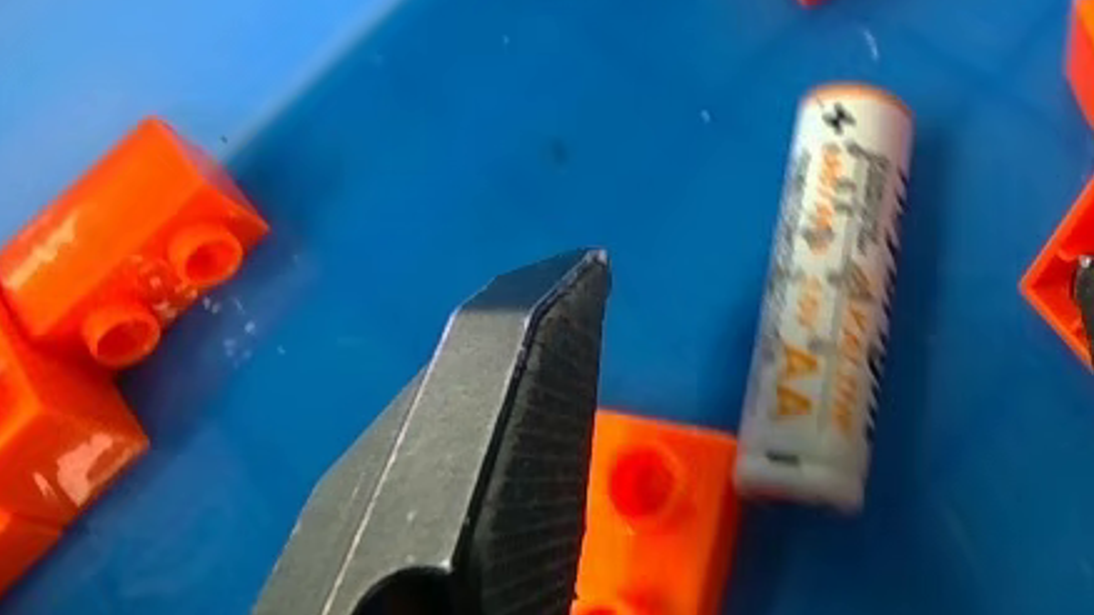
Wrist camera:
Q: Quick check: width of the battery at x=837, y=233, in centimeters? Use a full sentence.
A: The width of the battery at x=837, y=233 is 1.4 centimeters.
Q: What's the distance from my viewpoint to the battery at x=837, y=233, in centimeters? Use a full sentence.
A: Looking through the camera, the battery at x=837, y=233 is about 11.1 centimeters away.
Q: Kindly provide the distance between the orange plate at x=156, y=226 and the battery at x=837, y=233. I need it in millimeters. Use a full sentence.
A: The orange plate at x=156, y=226 and the battery at x=837, y=233 sit about 93 millimeters from each other.
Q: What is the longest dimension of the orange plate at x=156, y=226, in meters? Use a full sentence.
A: Tip to tip, the orange plate at x=156, y=226 measures about 0.033 meters.
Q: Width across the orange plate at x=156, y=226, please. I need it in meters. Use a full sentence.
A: Side to side, the width of the orange plate at x=156, y=226 is about 0.023 meters.
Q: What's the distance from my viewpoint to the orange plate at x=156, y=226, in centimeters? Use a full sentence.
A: Seen from the camera, the orange plate at x=156, y=226 lies at a depth of 13.5 centimeters.
